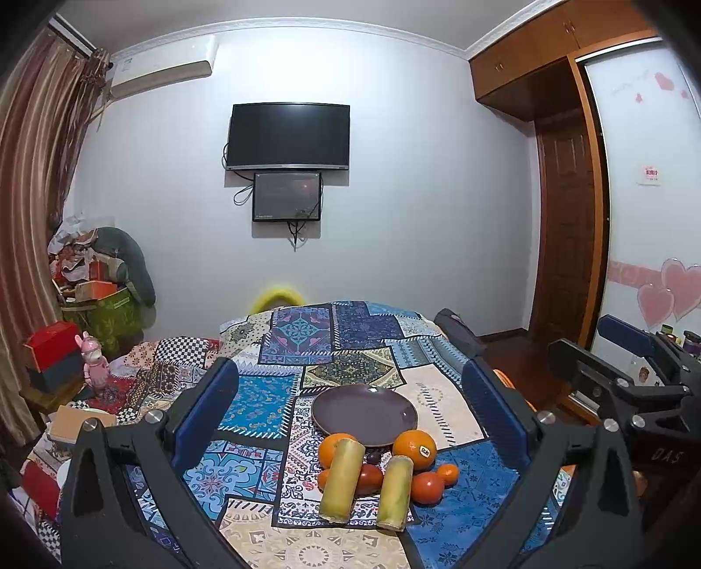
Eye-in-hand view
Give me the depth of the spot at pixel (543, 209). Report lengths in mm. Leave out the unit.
1849

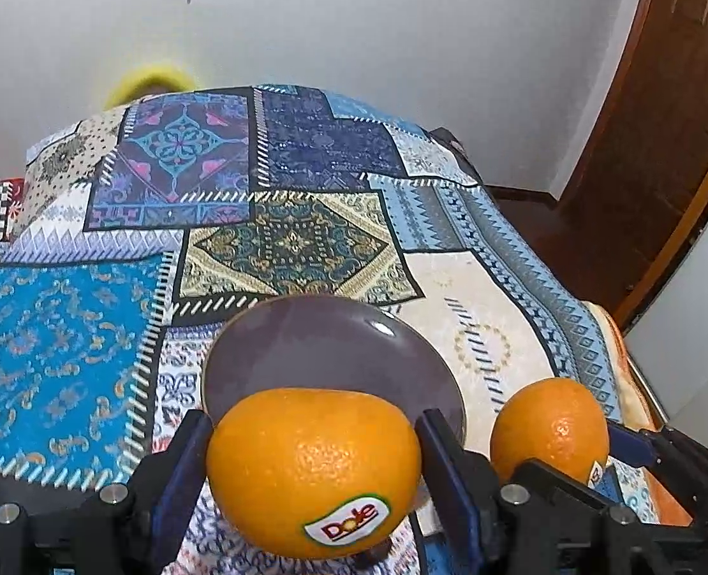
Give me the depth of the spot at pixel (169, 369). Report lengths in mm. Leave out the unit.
256

